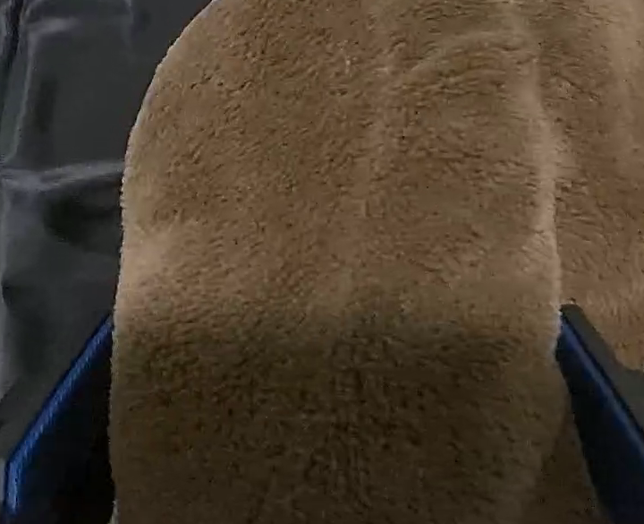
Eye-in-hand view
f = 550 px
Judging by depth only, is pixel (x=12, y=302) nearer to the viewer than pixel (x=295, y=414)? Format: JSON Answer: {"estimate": false}
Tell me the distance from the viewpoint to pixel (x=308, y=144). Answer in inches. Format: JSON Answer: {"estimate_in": 3.3}
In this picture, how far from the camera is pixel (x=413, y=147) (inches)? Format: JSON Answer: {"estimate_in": 3.2}
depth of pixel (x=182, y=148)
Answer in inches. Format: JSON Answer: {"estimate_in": 3.4}
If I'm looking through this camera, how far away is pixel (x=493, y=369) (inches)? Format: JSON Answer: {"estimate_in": 2.9}
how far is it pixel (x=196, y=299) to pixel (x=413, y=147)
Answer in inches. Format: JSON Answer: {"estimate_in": 1.6}
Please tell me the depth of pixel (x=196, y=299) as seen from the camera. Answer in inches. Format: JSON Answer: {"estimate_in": 3.0}
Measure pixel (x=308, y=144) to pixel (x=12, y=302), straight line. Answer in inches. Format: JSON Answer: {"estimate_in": 3.1}
